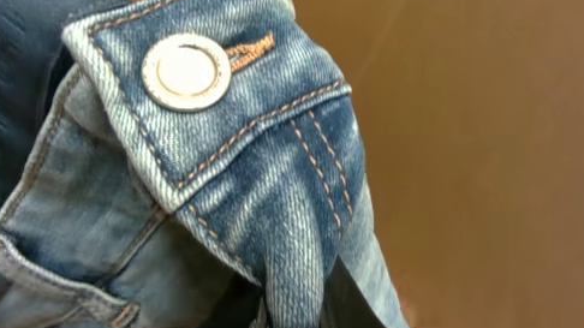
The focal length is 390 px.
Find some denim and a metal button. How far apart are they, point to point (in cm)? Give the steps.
Denim: at (167, 198), depth ~ 7.4 cm
Metal button: at (186, 65), depth ~ 8.2 cm
Offset in the image plane ~ 2.6 cm
Depth offset = 8.2 - 7.4 = 0.8 cm
Distance = sqrt(offset in the image plane**2 + depth offset**2) = sqrt(2.6**2 + 0.8**2) = 2.7 cm
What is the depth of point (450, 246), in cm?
42.2
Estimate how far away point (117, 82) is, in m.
0.078
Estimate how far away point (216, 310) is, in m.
0.060
